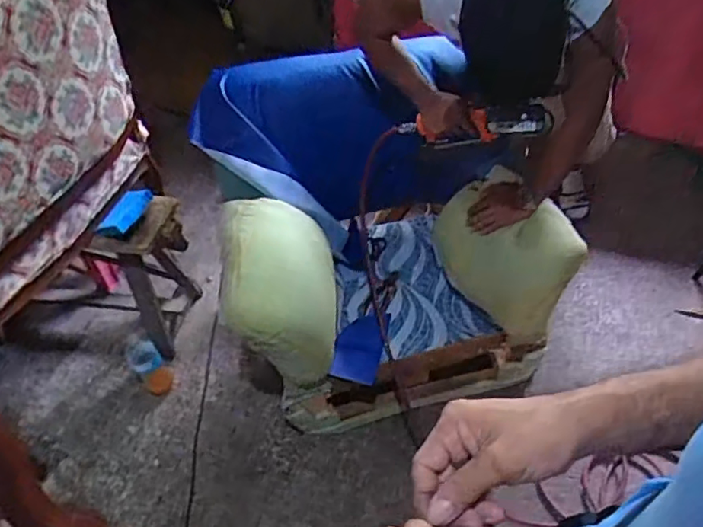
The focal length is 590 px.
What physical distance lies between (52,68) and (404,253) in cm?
98.3

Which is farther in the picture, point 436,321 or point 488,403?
point 436,321

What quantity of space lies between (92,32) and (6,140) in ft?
1.133

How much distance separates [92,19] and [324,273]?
2.646 feet

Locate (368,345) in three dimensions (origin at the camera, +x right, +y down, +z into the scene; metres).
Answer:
(0.043, 0.204, 1.455)

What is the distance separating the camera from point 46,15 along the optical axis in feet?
4.048

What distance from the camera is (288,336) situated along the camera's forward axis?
1250 mm

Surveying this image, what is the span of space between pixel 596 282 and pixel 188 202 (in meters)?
1.528

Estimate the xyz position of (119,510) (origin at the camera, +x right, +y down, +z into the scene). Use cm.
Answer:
(-59.8, 63.7, 153.6)

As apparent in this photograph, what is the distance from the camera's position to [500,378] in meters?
1.626

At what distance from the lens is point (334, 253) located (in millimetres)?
1639

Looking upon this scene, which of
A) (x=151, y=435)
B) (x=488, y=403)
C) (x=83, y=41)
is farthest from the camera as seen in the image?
(x=151, y=435)

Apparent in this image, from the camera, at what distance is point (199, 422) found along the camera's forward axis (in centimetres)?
170.9

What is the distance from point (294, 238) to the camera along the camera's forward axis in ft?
4.927

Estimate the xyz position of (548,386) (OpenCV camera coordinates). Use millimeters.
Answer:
(566, 354, 1661)

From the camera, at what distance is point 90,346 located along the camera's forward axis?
1948mm

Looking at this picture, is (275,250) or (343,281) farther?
(343,281)

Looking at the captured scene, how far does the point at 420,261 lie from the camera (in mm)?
1692

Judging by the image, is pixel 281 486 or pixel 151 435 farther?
pixel 151 435

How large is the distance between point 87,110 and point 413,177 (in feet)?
2.708

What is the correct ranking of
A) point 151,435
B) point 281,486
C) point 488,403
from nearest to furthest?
point 488,403 < point 281,486 < point 151,435

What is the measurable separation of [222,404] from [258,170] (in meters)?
0.703

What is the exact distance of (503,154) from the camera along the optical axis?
4.948 feet
